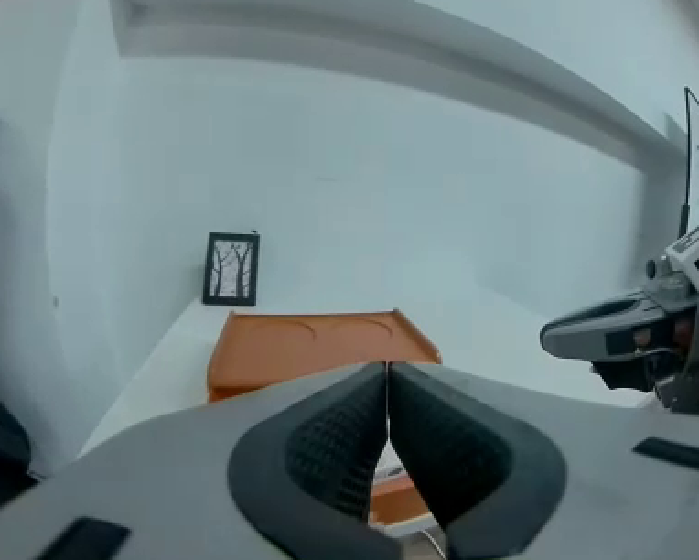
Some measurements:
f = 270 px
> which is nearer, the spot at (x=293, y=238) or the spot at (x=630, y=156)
spot at (x=293, y=238)
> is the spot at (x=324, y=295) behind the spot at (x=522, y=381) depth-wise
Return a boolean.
true
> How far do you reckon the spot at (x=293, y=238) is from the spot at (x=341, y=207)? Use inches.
6.1
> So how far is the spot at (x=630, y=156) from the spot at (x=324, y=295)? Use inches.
64.4
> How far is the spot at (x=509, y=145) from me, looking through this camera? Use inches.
30.5
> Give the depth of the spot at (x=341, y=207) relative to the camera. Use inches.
29.2
